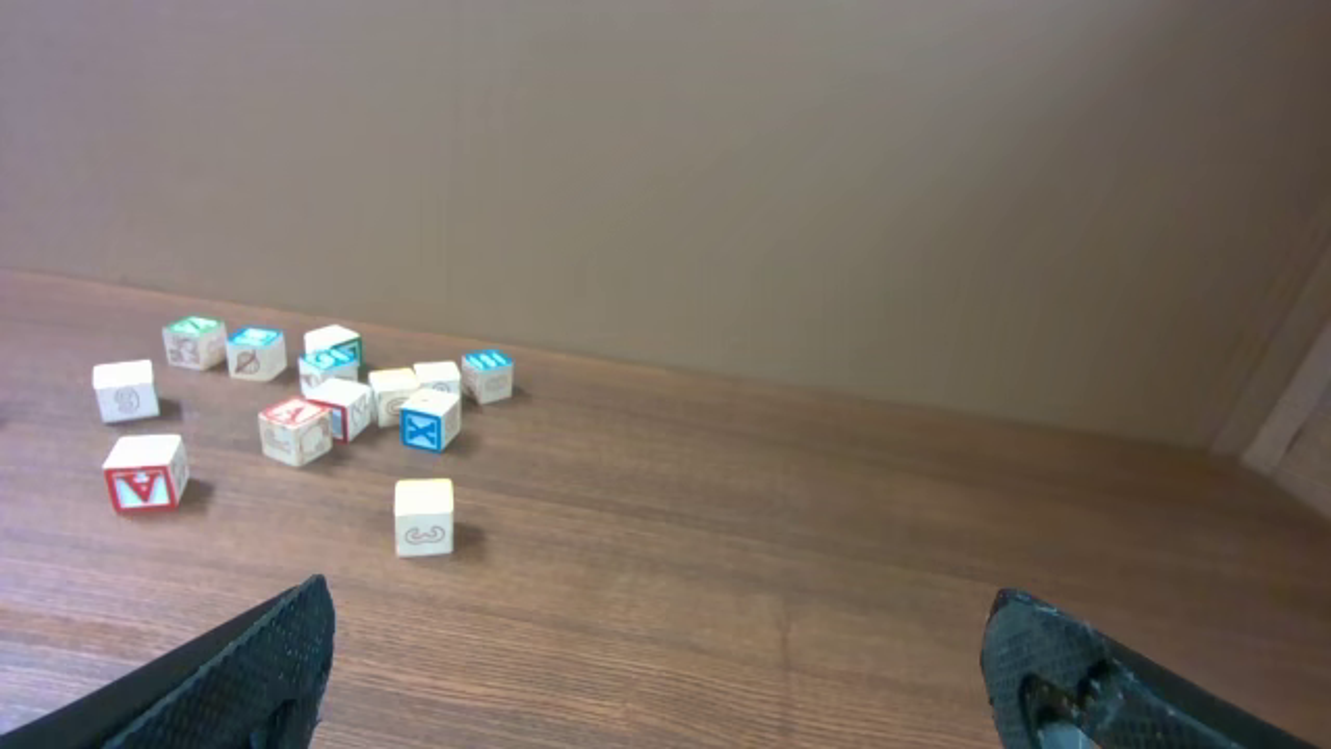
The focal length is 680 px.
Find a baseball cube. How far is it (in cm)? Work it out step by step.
Location: (196, 333)
Endpoints: (194, 317), (194, 369)
Span in pixels = 369 - 317 = 52 px
True span ≈ 4.1 cm
Distance from the camera = focal length × true span / span in pixels = 680 × 4.1 / 52 = 53.6 cm
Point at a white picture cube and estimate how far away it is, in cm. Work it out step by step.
Location: (423, 496)
Endpoints: (423, 481), (423, 554)
Span in pixels = 554 - 481 = 73 px
True span ≈ 3.9 cm
Distance from the camera = focal length × true span / span in pixels = 680 × 3.9 / 73 = 36.3 cm
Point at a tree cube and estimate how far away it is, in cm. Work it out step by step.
Location: (121, 381)
Endpoints: (121, 363), (129, 419)
Span in pixels = √((129 - 121)² + (419 - 363)²) = 57 px
True span ≈ 3.7 cm
Distance from the camera = focal length × true span / span in pixels = 680 × 3.7 / 57 = 44.1 cm
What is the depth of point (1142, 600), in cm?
42.2
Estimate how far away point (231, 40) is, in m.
0.549
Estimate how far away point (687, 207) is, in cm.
58.4
